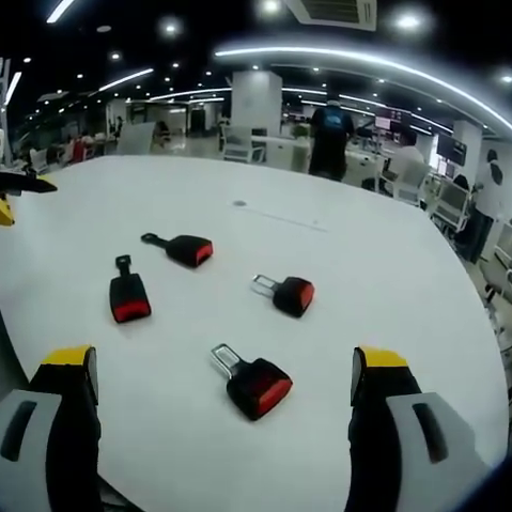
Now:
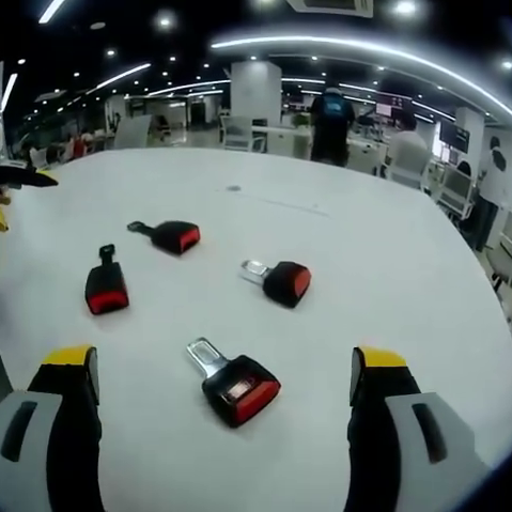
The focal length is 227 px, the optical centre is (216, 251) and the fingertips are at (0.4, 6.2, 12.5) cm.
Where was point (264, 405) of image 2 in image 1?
[278, 401]
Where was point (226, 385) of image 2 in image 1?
[248, 383]
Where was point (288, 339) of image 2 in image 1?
[296, 345]
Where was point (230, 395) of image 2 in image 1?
[253, 391]
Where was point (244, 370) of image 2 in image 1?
[263, 371]
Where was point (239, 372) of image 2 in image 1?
[259, 372]
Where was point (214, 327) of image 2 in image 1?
[231, 335]
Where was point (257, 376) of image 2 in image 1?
[274, 375]
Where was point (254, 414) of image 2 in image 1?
[270, 408]
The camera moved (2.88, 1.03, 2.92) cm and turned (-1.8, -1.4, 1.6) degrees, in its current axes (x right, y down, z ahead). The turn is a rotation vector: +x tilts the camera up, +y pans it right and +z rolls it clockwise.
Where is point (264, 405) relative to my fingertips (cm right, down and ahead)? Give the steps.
Same point in image 1: (278, 401)
Lens distortion: too large to triangulate
Estimated depth ~ 14.6 cm
Right of the camera ~ 3.8 cm
Down from the camera ~ 12.3 cm
Offset = (right, down, depth) - fingertips = (3.8, 12.3, 14.6) - (0.4, 6.2, 12.5) = (3.4, 6.1, 2.1) cm
Between the fingers? no
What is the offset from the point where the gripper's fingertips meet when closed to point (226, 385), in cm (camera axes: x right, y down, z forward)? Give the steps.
Same point in image 1: (248, 383)
Lens distortion: too large to triangulate
Estimated depth ~ 14.6 cm
Right of the camera ~ 0.7 cm
Down from the camera ~ 9.9 cm
Offset = (right, down, depth) - fingertips = (0.7, 9.9, 14.6) - (0.4, 6.2, 12.5) = (0.3, 3.7, 2.1) cm
Between the fingers? no
